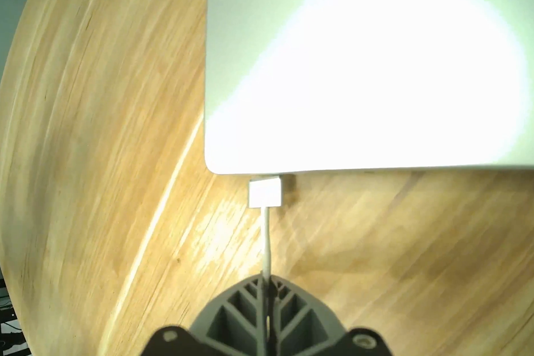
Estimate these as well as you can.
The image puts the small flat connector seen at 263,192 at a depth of 12.2 cm.
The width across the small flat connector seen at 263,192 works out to 1.5 cm.
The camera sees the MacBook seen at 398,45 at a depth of 8.8 cm.
